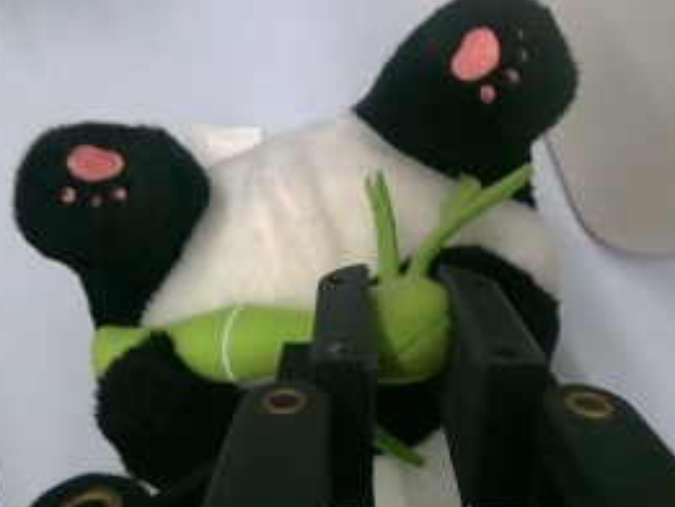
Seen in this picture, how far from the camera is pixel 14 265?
0.872 ft

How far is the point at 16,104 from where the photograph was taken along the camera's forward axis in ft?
0.978

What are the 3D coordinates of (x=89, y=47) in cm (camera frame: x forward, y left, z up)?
(31.0, 13.5, 11.2)

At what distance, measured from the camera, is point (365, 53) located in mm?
305

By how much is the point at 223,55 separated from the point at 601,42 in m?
0.188

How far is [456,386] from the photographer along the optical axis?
0.087m

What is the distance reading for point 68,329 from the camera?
254mm

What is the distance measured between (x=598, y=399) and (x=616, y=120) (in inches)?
6.85

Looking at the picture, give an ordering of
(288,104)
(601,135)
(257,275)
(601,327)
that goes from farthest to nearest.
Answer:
(288,104)
(601,327)
(601,135)
(257,275)

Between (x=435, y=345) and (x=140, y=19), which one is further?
(x=140, y=19)

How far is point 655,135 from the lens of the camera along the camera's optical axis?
0.623ft

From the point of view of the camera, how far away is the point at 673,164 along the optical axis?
186 mm

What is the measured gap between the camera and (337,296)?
9.4cm

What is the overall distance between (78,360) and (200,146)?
11.7 centimetres

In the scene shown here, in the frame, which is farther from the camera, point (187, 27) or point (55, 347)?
point (187, 27)

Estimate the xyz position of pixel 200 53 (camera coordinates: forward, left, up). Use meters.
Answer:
(0.307, 0.074, 0.108)

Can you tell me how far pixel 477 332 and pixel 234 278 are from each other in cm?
7.6

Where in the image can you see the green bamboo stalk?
(407, 327)
